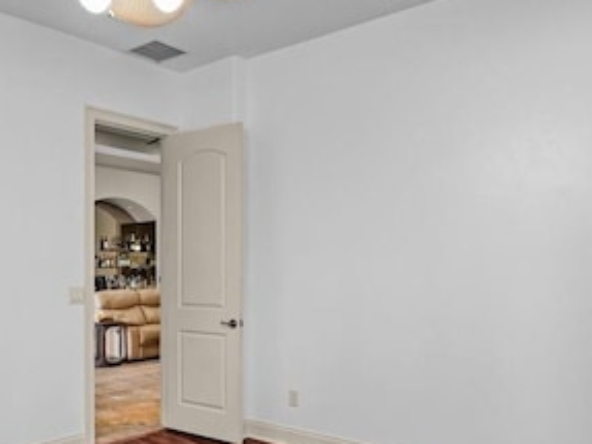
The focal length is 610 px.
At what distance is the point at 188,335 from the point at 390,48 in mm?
2560

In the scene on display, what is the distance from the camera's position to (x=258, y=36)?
4521mm

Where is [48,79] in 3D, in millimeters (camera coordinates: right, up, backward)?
(-1736, 986, -4159)

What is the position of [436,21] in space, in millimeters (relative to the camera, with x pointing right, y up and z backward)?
(840, 1233, -4115)

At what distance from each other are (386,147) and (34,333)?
2680 millimetres

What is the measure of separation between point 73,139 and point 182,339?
1768 millimetres

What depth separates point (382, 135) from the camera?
4.29 meters

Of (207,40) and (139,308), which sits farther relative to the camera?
(139,308)

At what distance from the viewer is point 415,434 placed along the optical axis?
3970mm

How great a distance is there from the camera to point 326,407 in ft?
14.3

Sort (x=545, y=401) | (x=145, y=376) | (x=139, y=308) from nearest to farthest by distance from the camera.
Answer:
(x=545, y=401)
(x=145, y=376)
(x=139, y=308)

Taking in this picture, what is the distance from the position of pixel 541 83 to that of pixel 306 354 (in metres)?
2.28

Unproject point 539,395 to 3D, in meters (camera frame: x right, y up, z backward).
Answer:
(1.33, -0.98, -3.58)

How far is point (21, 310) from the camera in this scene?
3.85 m

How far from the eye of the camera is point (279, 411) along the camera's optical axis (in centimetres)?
459

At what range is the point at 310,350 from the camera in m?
4.47

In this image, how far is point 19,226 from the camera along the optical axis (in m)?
3.89

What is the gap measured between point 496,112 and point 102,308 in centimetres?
608

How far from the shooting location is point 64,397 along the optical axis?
159 inches

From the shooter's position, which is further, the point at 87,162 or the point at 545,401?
the point at 87,162

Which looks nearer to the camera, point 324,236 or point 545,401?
point 545,401

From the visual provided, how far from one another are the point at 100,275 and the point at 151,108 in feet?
23.0

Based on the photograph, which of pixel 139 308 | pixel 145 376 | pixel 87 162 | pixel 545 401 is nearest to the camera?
pixel 545 401
